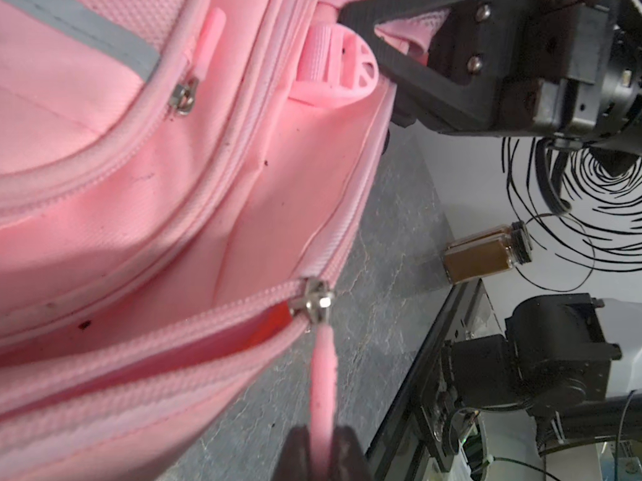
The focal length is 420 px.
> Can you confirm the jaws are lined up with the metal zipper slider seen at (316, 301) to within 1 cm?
nope
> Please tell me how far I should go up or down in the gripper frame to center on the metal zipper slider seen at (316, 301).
2.4 cm up
